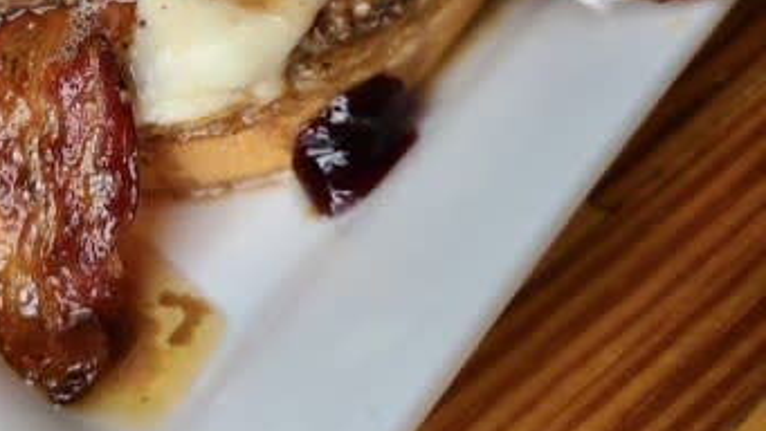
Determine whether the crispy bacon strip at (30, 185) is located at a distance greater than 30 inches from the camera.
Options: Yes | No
No
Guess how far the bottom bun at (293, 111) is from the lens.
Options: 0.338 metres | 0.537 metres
0.338 metres
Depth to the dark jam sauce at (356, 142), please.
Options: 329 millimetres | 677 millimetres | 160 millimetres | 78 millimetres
329 millimetres
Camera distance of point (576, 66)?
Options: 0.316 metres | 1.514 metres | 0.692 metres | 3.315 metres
0.316 metres
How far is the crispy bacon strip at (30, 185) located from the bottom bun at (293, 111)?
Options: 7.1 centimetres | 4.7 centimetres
4.7 centimetres
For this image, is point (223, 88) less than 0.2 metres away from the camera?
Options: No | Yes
No
